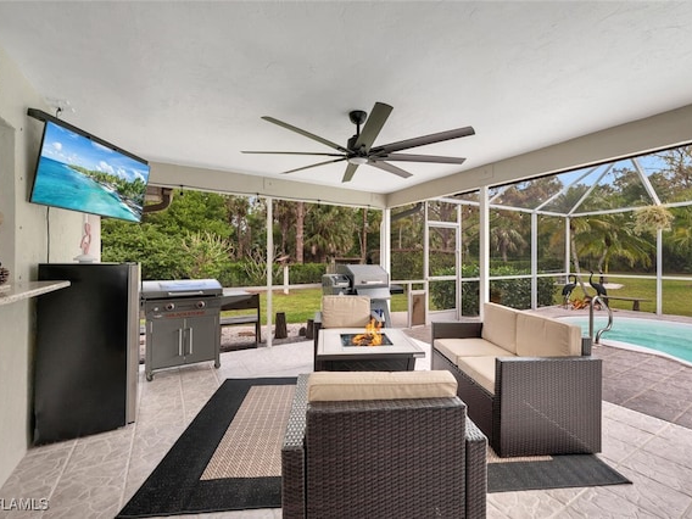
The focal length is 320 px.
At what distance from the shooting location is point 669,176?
20.6 feet

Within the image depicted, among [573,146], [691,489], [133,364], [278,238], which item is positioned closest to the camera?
[691,489]

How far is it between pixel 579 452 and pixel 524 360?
759 millimetres

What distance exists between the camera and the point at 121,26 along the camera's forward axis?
1849 mm

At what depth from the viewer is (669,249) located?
21.5 feet

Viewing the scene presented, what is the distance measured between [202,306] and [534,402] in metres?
3.61

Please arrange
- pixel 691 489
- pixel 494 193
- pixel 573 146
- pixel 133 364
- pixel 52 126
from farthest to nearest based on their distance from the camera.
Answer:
pixel 494 193 > pixel 573 146 > pixel 133 364 > pixel 52 126 > pixel 691 489

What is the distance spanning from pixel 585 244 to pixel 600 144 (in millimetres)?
5498

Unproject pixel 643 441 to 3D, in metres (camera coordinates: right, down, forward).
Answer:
(2.20, 1.34, 2.31)

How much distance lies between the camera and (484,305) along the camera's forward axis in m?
3.73

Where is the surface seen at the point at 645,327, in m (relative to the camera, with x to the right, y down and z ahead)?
(5.88, 1.33, 6.15)

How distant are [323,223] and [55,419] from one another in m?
6.50

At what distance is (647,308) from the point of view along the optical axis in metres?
6.90

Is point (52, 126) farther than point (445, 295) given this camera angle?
No

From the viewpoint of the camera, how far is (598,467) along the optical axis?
6.70ft

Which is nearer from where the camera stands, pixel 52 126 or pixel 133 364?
pixel 52 126

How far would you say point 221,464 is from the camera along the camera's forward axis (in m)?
2.17

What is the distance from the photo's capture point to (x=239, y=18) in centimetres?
176

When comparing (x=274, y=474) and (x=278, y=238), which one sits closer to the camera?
(x=274, y=474)

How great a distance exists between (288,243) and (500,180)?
532cm

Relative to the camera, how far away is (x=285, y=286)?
5547 millimetres

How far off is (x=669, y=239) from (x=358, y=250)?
265 inches

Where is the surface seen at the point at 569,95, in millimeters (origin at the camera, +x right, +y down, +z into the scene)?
(1808, -1323, 2545)
